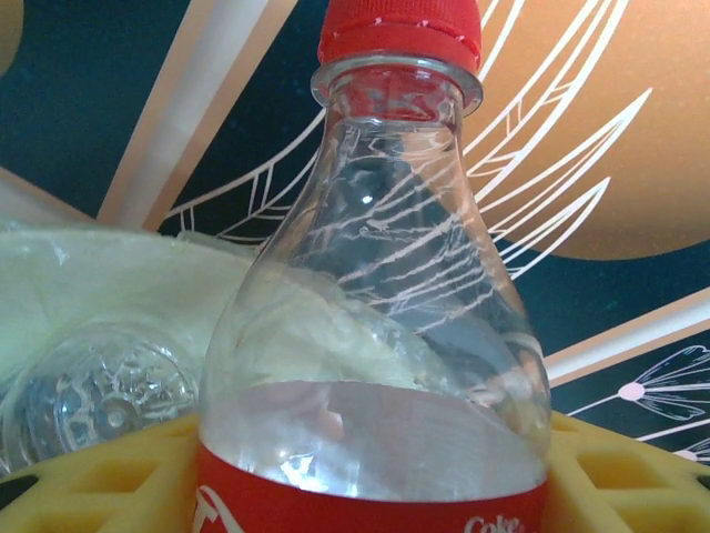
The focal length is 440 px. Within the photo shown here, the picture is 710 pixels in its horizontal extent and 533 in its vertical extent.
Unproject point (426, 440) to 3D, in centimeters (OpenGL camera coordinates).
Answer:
(0.9, -2.2, -5.6)

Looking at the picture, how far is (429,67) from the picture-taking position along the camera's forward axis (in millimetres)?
76

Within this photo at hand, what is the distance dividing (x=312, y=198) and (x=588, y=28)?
0.627ft

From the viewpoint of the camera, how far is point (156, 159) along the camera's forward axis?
0.930ft

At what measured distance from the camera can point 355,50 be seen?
7.8 centimetres

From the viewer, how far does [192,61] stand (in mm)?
235

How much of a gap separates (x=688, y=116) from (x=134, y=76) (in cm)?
29.4

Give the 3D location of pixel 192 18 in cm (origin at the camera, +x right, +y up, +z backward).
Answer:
(-8.1, 12.6, -21.9)

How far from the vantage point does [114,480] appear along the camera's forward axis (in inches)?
2.78

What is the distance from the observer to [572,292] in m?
0.312

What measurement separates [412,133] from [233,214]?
249mm

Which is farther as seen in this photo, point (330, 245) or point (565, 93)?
point (565, 93)

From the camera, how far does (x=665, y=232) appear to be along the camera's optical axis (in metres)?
0.266

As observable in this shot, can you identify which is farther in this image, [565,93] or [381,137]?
[565,93]

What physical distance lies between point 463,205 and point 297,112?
0.642ft

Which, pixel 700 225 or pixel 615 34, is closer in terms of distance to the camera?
pixel 615 34

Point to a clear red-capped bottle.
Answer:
(377, 333)

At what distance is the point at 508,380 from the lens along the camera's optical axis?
0.063m
